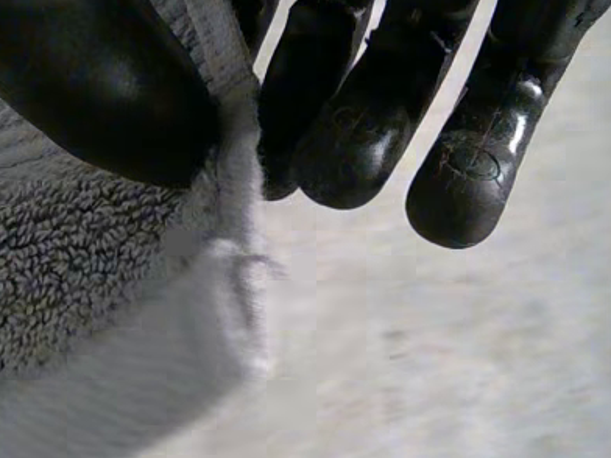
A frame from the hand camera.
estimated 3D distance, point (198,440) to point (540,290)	48.0 cm
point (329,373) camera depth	65.2 cm
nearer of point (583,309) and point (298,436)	Point (298,436)
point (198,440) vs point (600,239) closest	Point (198,440)
